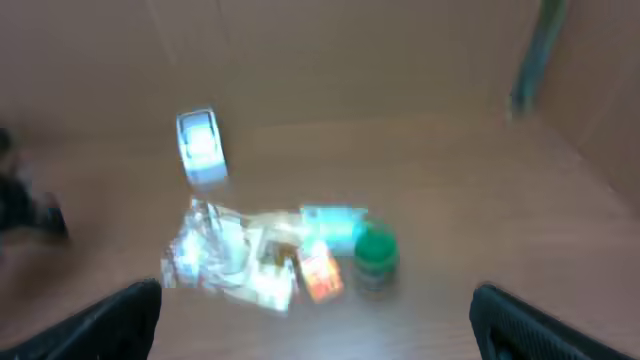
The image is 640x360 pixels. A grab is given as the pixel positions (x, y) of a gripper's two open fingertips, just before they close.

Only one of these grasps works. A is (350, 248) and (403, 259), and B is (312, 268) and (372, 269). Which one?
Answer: A

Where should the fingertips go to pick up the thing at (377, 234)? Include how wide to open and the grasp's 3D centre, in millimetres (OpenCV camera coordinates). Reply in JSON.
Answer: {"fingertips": [[348, 258], [402, 261]], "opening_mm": 82, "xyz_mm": [88, 124, 496]}

